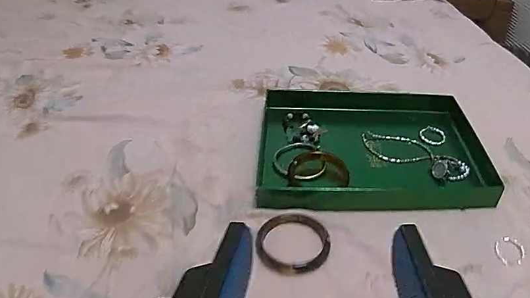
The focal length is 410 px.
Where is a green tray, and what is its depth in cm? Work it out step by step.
Location: (343, 116)
Edges: (260, 148), (487, 155)
Apparent size = sqrt((487 - 260)^2 + (155 - 148)^2) = 227 px
True size: about 31.1 cm
Distance = focal length * true size / apparent size = 410 * 31.1 / 227 = 56.2 cm
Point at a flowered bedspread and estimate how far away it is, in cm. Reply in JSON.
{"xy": [58, 149], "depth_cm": 48.6}
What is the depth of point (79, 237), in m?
0.373
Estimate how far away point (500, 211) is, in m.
0.465
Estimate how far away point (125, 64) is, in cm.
70.0
